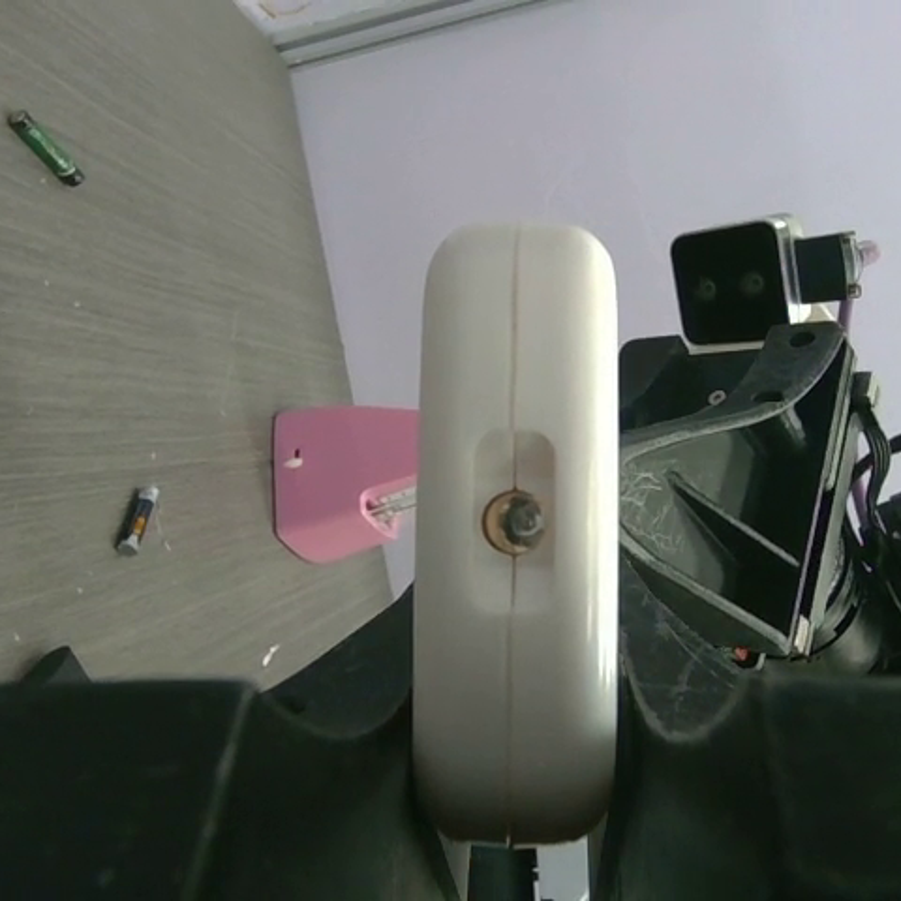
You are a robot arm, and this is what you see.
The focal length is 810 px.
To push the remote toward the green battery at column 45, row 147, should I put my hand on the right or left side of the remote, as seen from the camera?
right
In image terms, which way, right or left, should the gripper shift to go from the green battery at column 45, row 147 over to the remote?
right
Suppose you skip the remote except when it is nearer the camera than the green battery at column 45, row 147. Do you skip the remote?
no
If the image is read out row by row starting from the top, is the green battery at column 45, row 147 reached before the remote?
yes
